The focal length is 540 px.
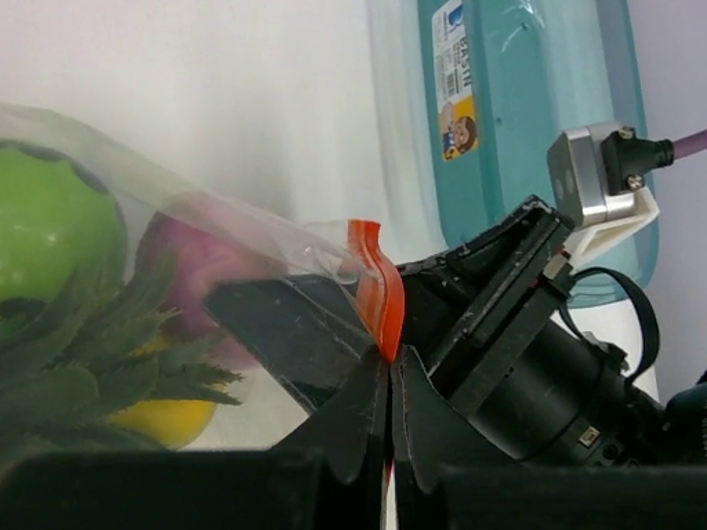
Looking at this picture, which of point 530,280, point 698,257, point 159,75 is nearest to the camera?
point 530,280

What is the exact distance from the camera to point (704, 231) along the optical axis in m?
0.621

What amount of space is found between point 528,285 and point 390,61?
0.332 meters

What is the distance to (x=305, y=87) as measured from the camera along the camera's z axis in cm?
39.7

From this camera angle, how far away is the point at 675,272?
25.58 inches

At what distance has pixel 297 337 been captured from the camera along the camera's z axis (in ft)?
0.611

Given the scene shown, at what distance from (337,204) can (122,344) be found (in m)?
0.180

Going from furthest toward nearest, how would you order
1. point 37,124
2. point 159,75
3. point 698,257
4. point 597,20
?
point 698,257
point 597,20
point 159,75
point 37,124

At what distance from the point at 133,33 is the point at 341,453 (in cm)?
32.9

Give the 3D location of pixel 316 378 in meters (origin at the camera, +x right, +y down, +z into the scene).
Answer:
(-0.012, 0.039, 0.184)

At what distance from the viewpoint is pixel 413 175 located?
445mm

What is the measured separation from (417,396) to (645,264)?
47.4 cm

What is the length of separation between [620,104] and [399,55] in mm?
246

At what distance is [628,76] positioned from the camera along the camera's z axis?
0.532 metres

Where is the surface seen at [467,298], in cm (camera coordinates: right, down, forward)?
(3.8, 1.1, 17.6)

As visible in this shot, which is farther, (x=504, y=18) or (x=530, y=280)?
(x=504, y=18)

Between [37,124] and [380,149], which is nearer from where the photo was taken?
[37,124]

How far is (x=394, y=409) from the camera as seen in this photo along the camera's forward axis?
0.098 meters

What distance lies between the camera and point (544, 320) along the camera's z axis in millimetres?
184

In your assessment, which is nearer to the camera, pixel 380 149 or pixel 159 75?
pixel 159 75

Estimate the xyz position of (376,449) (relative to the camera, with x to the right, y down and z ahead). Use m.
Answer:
(0.003, 0.028, 0.079)

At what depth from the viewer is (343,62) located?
16.58 inches

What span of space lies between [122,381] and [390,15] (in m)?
0.357
